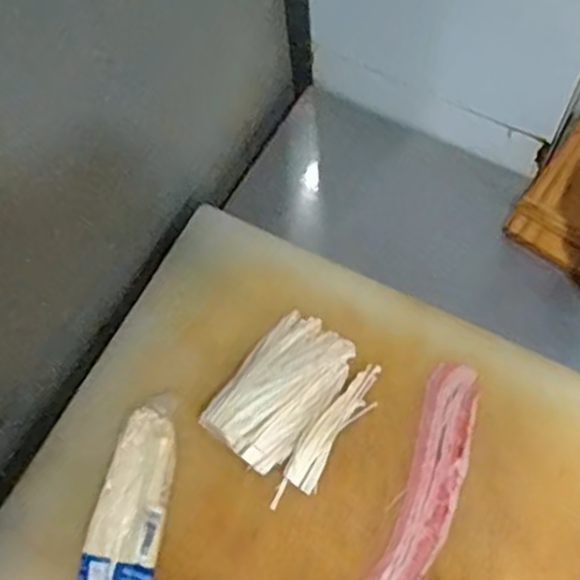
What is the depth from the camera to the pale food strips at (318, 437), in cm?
58.8
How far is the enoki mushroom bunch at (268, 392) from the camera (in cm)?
59.1
